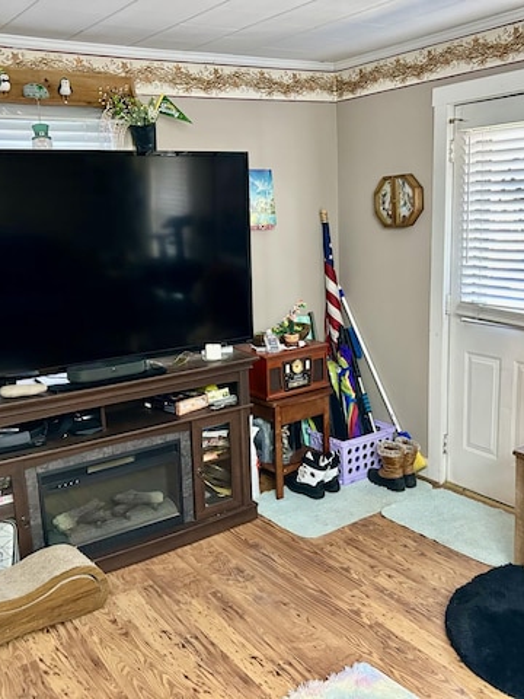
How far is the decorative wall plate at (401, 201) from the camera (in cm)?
381.8
